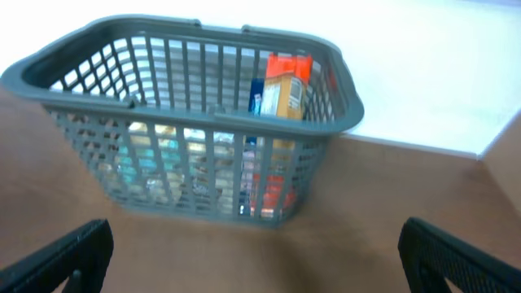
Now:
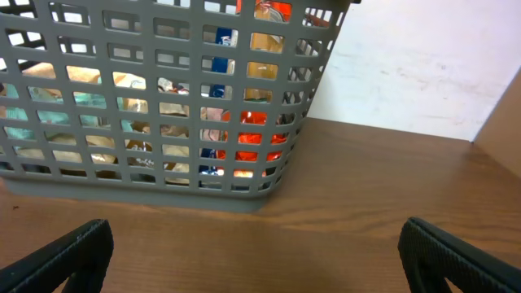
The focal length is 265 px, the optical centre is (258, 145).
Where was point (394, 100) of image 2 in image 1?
[407, 120]
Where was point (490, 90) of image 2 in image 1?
[502, 115]
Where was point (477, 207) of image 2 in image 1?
[455, 228]
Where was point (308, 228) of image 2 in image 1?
[312, 242]
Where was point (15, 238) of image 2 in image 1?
[135, 242]
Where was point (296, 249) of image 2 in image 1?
[301, 258]
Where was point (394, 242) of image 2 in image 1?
[373, 257]
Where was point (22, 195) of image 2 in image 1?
[131, 212]
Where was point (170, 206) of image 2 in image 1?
[220, 222]
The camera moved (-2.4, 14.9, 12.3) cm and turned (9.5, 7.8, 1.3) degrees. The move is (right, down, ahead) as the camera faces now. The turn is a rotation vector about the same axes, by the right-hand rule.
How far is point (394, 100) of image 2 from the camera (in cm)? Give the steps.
Match in image 1: (407, 120)
Lens distortion: small
Corrected for the turn = (407, 120) rotated by (-9.5, -7.8, -1.3) degrees = (362, 162)
Parallax in y = 162 - 100 = 62 px
Pixels from centre = 162 - 145 = 17 px
Depth = (focal length · move down - pixels from centre · move ahead) / parallax = (265 · 14.9 - 17 · 12.3) / 62 = (3948.5 - 209.1) / 62 = 3739.4 / 62 = 60.3 cm
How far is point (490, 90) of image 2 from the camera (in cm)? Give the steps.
Match in image 1: (502, 115)
Lens distortion: small
Corrected for the turn = (502, 115) rotated by (-9.5, -7.8, -1.3) degrees = (441, 155)
Parallax in y = 155 - 90 = 65 px
Pixels from centre = 155 - 145 = 10 px
Depth = (focal length · move down - pixels from centre · move ahead) / parallax = (265 · 14.9 - 10 · 12.3) / 65 = (3948.5 - 123) / 65 = 3825.5 / 65 = 58.9 cm
